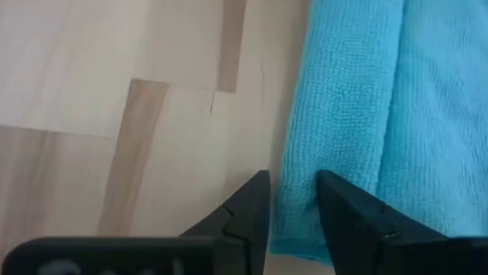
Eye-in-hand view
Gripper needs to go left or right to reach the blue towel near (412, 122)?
right
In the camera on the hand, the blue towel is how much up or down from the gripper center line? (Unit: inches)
up 0.7
